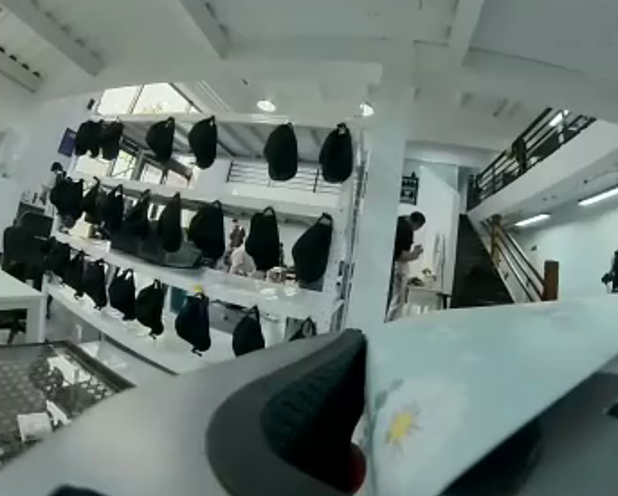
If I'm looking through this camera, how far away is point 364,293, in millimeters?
about 1525 mm

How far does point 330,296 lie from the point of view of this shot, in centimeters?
about 109.8 cm

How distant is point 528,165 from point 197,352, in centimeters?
about 564.2 cm

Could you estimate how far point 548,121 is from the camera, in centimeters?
about 302.2 cm

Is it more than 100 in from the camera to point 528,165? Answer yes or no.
yes

